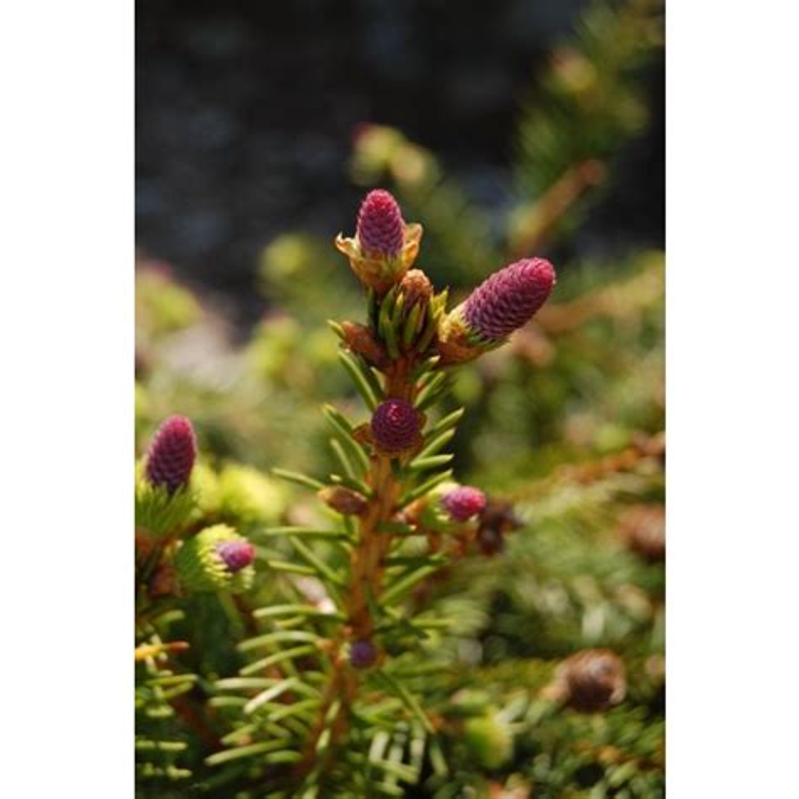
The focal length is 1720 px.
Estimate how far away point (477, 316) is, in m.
0.291
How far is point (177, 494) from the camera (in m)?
0.320
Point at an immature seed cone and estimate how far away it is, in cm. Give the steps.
Position in the image: (496, 309)
Endpoints: (442, 354), (550, 263)
Size in the image = sqrt((550 - 442)^2 + (354 - 263)^2) = 141 px
Actual size: about 2.4 cm
Depth = focal length * actual size / size in the image = 1720 * 2.4 / 141 = 29.3 cm
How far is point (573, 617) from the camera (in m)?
0.447
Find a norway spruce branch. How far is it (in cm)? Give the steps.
Position in the image: (380, 540)
Endpoints: (309, 793), (420, 226)
Size in the image = sqrt((420 - 309)^2 + (793 - 226)^2) = 578 px
Actual size: about 11.2 cm
Depth = focal length * actual size / size in the image = 1720 * 11.2 / 578 = 33.3 cm
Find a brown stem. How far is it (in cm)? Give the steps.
Position in the image: (361, 573)
Endpoints: (307, 772), (408, 358)
Size in the image = sqrt((408 - 307)^2 + (772 - 358)^2) = 426 px
Actual size: about 8.2 cm
Depth = focal length * actual size / size in the image = 1720 * 8.2 / 426 = 33.1 cm
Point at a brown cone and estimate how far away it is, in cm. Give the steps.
Position in the image: (590, 680)
Endpoints: (550, 690), (624, 673)
Size in the image = sqrt((624 - 550)^2 + (690 - 673)^2) = 76 px
Actual size: about 1.7 cm
Depth = focal length * actual size / size in the image = 1720 * 1.7 / 76 = 38.5 cm
